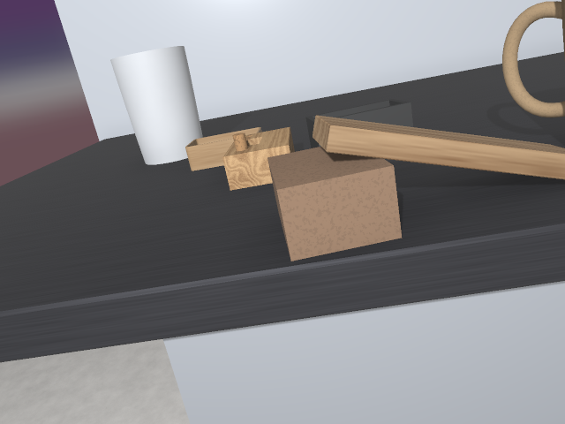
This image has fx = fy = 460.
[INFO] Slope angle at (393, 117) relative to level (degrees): 90 deg
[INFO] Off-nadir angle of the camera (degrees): 71 deg
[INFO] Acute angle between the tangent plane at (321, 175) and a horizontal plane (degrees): 1 deg
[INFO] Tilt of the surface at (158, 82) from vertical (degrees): 2 deg
